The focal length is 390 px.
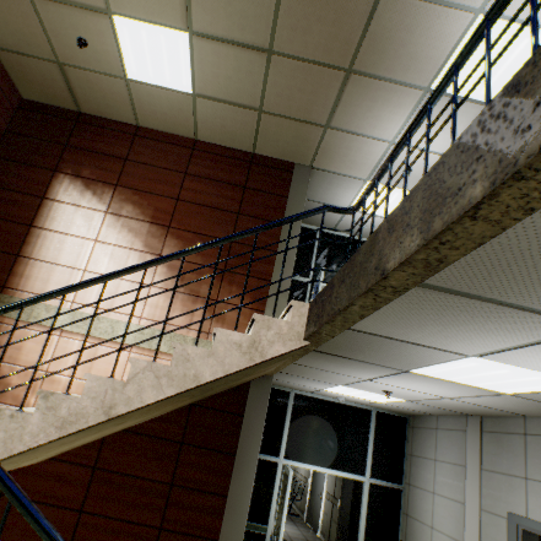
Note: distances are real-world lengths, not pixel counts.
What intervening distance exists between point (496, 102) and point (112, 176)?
6.14m

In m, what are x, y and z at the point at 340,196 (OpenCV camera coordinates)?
(1.29, -1.37, 7.51)

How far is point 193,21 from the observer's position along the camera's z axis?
4.72m

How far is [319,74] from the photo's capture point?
5106mm

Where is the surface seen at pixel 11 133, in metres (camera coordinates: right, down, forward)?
(-4.25, -2.24, 6.26)

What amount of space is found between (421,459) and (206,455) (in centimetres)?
395

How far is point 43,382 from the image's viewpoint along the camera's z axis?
199 inches

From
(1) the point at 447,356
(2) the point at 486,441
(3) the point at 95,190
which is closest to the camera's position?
(1) the point at 447,356

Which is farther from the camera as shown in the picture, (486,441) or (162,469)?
(486,441)

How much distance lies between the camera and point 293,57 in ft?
16.3

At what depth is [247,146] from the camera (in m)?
6.64

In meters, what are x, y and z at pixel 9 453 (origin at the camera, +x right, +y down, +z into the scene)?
(-1.73, 1.21, 2.46)

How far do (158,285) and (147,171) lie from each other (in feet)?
6.50

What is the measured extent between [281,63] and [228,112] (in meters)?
1.23

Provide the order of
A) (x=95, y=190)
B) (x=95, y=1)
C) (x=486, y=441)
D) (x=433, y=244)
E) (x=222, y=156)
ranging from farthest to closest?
(x=222, y=156) → (x=95, y=190) → (x=486, y=441) → (x=95, y=1) → (x=433, y=244)

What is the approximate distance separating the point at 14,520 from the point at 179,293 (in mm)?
3440

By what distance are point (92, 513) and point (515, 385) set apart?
4883 mm

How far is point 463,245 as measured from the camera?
131 centimetres

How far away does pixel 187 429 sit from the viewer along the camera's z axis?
5125 mm

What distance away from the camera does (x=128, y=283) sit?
5685mm

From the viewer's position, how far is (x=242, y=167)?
262 inches

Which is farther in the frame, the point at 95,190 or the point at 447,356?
the point at 95,190

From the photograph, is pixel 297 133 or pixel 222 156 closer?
pixel 297 133
